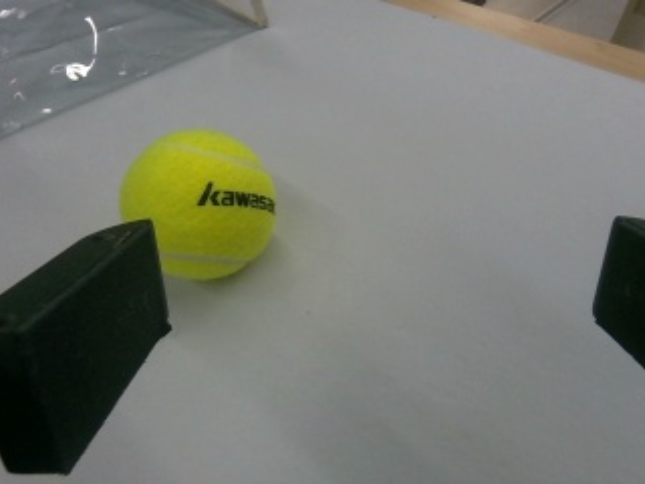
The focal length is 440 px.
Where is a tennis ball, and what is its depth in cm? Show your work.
Location: (198, 186)
Opposite edges: (155, 141), (247, 261)
Size in pixels = √((247 - 155)² + (261 - 141)²) = 151 px
Actual size ≈ 6.2 cm
Distance from the camera = focal length × actual size / size in pixels = 440 × 6.2 / 151 = 18.1 cm
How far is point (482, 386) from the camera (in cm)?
17.7
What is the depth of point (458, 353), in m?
0.19
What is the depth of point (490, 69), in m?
0.34
